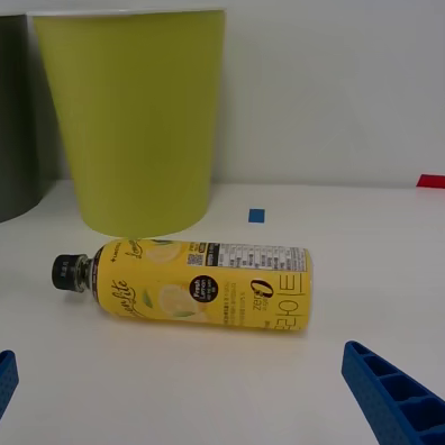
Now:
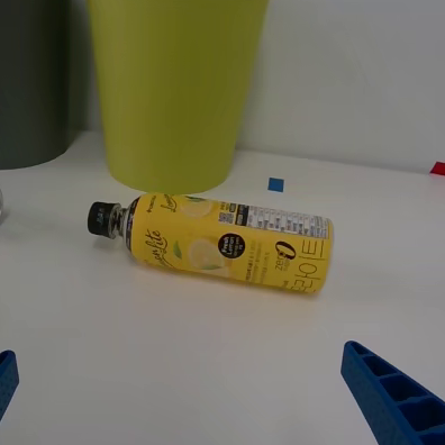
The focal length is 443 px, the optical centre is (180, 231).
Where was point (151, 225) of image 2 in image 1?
[116, 275]
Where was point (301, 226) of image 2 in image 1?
[276, 260]
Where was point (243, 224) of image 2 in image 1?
[214, 264]
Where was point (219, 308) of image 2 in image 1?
[198, 358]
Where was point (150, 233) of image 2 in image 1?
[116, 283]
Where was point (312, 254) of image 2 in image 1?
[291, 290]
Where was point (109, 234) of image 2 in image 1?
[76, 287]
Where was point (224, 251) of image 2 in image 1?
[196, 295]
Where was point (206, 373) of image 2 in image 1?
[183, 436]
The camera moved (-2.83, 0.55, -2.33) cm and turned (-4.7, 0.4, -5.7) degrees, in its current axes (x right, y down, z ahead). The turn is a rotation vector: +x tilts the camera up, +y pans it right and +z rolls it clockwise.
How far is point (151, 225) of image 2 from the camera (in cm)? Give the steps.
Same point in image 1: (116, 275)
Lens distortion: small
With the camera's turn undone = (116, 275) rotated by (4.7, -0.4, 5.7) degrees = (111, 232)
Parallax in x = 111 - 151 = -40 px
Pixels from centre = 111 - 180 = -69 px
Depth = (focal length * move right - pixels from centre * move ahead) / parallax = (443 * (-2.83) - (-69) * (-2.33)) / (-40) = (-1253.69 - 160.77) / (-40) = -1414.46 / (-40) = 35.4 cm
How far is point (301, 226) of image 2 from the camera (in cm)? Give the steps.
Same point in image 1: (276, 260)
Lens distortion: small
With the camera's turn undone = (276, 260) rotated by (4.7, -0.4, 5.7) degrees = (271, 233)
Parallax in x = 271 - 301 = -30 px
Pixels from centre = 271 - 180 = 91 px
Depth = (focal length * move right - pixels from centre * move ahead) / parallax = (443 * (-2.83) - 91 * (-2.33)) / (-30) = (-1253.69 - (-212.03)) / (-30) = -1041.66 / (-30) = 34.7 cm
